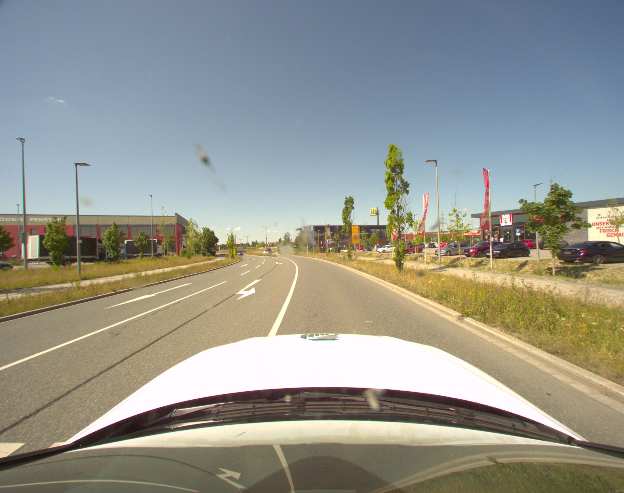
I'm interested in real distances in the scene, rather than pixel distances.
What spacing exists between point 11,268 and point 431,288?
99.1 ft

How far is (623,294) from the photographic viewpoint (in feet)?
19.6

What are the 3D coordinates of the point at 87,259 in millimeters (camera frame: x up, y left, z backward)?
(-1637, 26708, -27190)

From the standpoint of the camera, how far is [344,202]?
22.6 metres

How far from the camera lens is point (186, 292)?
8.99m

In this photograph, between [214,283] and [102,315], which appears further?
[214,283]

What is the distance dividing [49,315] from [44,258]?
87.3 feet

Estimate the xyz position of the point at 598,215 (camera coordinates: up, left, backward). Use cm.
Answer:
(392, -3737, -3090)

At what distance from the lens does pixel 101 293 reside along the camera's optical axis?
9.29 metres

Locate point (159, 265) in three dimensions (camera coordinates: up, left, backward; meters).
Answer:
(-1.92, 15.15, -22.50)

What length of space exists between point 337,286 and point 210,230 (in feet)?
226

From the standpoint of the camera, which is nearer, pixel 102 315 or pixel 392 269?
pixel 102 315

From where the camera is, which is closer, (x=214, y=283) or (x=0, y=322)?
(x=0, y=322)

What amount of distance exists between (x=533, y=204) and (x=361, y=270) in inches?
403

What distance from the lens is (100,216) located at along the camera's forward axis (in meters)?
62.2

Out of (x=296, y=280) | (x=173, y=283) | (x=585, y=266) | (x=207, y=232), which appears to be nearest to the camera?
(x=296, y=280)

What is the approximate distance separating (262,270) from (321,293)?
33.1 feet

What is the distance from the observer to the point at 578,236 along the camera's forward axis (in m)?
32.7

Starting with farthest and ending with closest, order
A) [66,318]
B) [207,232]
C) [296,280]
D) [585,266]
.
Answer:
[207,232], [585,266], [296,280], [66,318]

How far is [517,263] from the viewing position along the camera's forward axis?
60.7 feet

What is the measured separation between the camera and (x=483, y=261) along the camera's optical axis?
21655 mm

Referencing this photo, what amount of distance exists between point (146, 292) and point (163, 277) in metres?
4.21

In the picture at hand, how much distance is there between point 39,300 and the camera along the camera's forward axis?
7.43 metres
